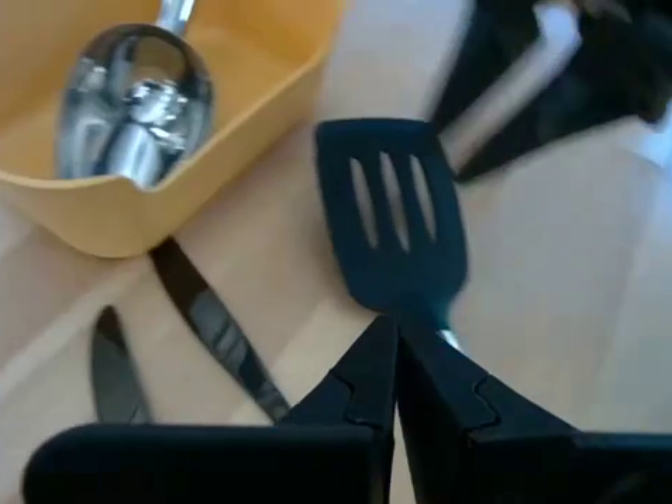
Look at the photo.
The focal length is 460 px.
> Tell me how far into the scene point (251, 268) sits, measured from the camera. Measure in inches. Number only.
9.4
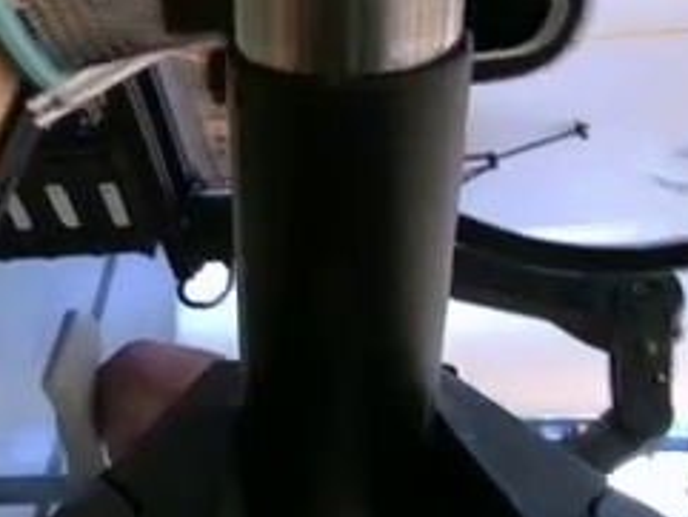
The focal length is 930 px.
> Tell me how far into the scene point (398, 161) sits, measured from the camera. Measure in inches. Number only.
2.8
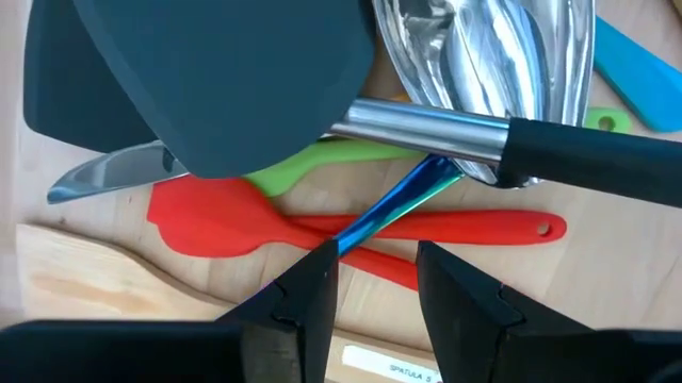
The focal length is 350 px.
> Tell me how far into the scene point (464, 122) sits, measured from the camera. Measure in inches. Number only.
4.8
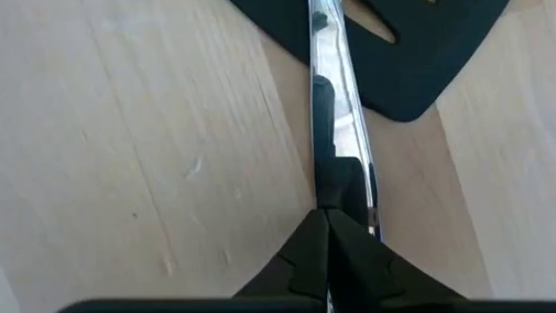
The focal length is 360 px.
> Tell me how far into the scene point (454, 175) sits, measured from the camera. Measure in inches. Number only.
4.3
